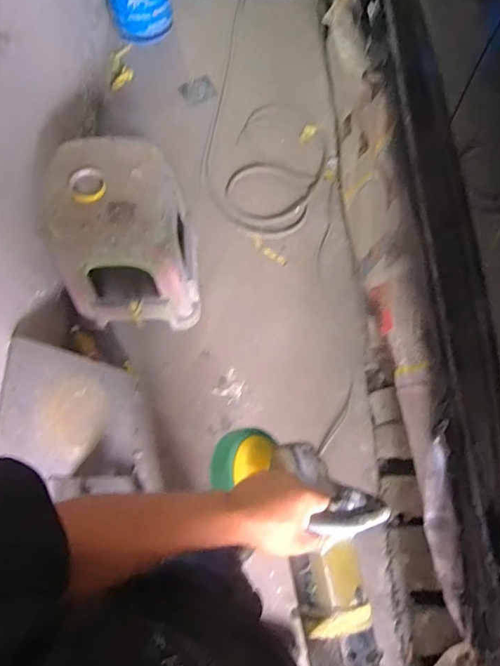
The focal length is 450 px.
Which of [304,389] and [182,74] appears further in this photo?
[182,74]

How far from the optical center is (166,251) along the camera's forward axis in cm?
117.6

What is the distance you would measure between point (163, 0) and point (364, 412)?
1.820m

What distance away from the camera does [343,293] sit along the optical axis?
62.83 inches

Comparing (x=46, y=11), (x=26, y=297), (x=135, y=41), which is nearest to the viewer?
(x=26, y=297)

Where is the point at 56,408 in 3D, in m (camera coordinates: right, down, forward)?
(-0.485, 0.191, 1.131)

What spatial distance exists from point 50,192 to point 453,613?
1.368 m

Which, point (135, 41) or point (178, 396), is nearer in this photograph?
point (178, 396)

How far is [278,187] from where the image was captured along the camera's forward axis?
1.705 m

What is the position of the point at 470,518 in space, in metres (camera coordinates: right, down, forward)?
(0.495, 0.417, 1.009)

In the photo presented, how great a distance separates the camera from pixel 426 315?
3.673 feet

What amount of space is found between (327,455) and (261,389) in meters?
0.291

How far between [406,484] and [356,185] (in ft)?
3.400

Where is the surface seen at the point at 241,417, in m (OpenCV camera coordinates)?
(-0.028, 0.267, 1.427)

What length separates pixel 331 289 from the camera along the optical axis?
5.254ft

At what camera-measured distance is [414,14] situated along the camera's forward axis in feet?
3.862

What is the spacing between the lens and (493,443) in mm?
893

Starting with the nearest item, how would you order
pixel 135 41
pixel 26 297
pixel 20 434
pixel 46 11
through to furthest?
1. pixel 20 434
2. pixel 26 297
3. pixel 46 11
4. pixel 135 41

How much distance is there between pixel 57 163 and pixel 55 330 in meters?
0.482

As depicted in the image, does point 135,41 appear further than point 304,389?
Yes

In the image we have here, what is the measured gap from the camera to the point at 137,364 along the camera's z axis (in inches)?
58.13

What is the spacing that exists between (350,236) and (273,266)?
295mm

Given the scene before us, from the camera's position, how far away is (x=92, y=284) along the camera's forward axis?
1.237 m
